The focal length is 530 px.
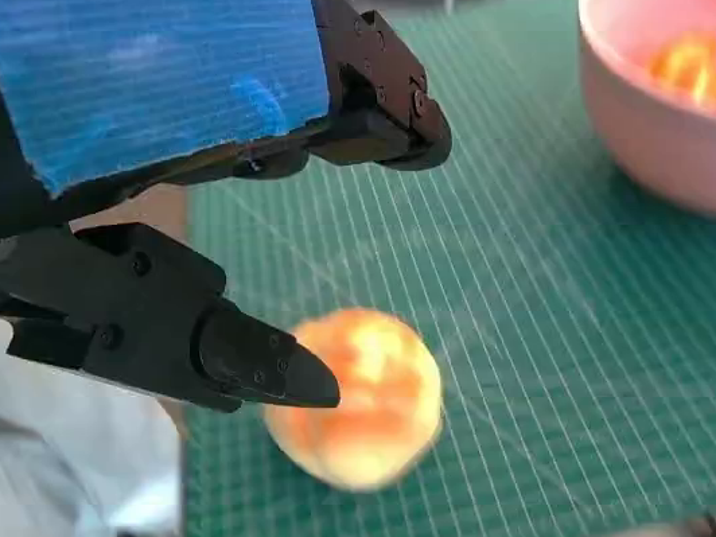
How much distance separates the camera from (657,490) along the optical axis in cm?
21.9

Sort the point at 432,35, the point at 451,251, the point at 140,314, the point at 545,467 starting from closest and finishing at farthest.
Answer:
the point at 140,314, the point at 545,467, the point at 451,251, the point at 432,35

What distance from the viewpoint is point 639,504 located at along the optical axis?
0.711 ft

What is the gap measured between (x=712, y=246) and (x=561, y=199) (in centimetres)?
8.3

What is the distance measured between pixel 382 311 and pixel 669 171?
151 millimetres

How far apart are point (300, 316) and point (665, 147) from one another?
0.193 metres

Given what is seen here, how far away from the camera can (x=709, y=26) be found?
330mm

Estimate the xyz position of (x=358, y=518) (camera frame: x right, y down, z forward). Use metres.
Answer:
(0.000, 0.106, 0.223)

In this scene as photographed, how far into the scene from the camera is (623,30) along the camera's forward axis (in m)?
0.319

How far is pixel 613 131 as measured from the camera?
252 millimetres

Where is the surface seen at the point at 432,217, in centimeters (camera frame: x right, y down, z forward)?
(4.6, -3.2, 32.8)

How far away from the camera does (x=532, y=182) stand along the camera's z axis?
33.8cm

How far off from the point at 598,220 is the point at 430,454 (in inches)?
6.82

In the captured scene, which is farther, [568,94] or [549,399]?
[568,94]

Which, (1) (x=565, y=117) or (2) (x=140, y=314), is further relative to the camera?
(1) (x=565, y=117)

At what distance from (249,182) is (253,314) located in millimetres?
111

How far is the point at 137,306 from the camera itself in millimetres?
84

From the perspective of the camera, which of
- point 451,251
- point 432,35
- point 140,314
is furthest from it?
point 432,35

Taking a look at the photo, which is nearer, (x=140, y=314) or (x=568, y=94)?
(x=140, y=314)

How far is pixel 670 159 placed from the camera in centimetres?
23.3

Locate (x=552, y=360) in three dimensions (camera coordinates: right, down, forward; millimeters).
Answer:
(95, 45, 261)

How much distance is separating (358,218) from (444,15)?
0.833ft

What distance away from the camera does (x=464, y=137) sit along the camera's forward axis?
0.370 meters
